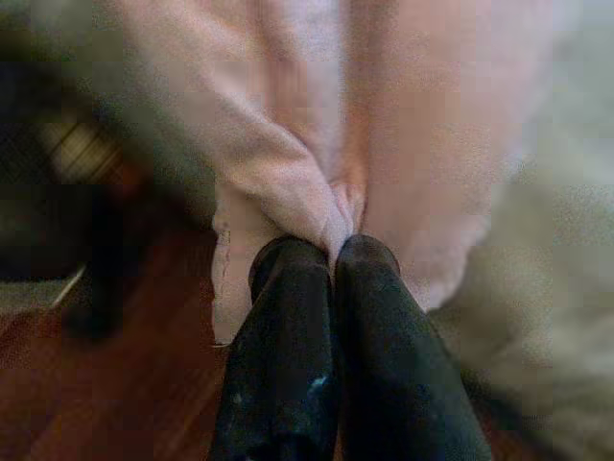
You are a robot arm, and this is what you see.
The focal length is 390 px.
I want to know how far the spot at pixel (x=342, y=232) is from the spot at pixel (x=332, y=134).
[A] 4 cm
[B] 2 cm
[B]

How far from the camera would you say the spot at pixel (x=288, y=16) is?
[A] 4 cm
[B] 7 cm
[B]

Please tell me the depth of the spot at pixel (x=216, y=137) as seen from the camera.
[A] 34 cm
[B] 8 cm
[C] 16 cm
[B]

